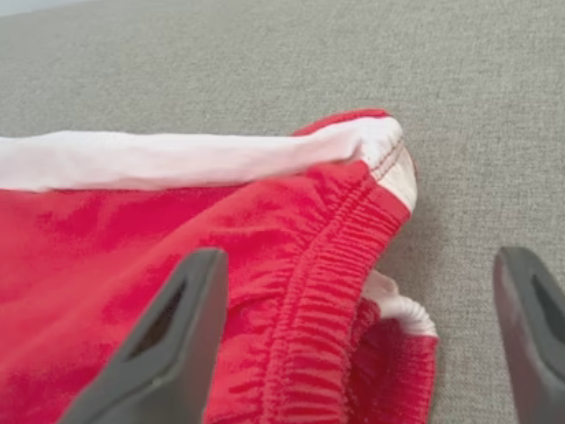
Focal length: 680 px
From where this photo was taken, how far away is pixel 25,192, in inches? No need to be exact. 11 inches.
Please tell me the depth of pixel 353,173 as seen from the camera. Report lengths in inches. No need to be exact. 7 inches.
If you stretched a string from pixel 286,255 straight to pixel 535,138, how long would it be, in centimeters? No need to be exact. 11 centimeters.
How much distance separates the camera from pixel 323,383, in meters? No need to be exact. 0.14 meters.
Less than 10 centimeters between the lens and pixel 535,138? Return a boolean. False
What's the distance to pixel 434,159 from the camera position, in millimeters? 231 millimeters.
